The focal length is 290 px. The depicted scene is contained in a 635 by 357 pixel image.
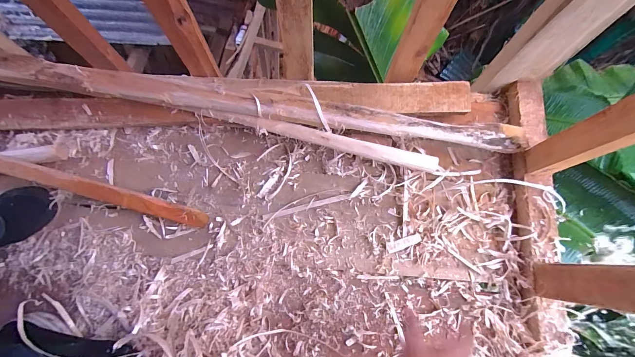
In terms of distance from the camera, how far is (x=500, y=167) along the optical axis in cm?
56.4

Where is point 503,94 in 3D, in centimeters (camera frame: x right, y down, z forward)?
(38.1, -17.2, 59.6)

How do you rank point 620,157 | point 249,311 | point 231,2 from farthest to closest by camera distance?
point 231,2 → point 620,157 → point 249,311

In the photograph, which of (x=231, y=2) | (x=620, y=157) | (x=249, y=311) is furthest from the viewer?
(x=231, y=2)

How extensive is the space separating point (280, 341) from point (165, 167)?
1.279ft

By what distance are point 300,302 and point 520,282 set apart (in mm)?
371

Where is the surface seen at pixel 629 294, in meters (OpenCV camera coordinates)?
(0.355, 0.133, 0.332)

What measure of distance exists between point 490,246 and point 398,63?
1.206 ft

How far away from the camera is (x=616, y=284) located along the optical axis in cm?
34.7

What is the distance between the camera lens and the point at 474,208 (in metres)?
0.528

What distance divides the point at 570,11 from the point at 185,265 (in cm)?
71.8

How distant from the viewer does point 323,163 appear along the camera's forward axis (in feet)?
1.871

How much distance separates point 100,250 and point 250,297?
0.945 feet

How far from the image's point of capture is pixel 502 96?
1.966ft

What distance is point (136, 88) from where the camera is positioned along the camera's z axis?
0.511 m

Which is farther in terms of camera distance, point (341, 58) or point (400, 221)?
point (341, 58)

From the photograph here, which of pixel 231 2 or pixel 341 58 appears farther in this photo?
pixel 231 2

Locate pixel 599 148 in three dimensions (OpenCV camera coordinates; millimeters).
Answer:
(377, -41, 390)

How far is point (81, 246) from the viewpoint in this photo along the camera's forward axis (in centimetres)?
52.4

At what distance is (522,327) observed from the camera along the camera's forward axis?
1.542 feet

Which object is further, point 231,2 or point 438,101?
point 231,2

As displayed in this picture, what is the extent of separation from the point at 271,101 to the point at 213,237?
10.50 inches

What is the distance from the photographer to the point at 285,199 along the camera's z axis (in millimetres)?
559
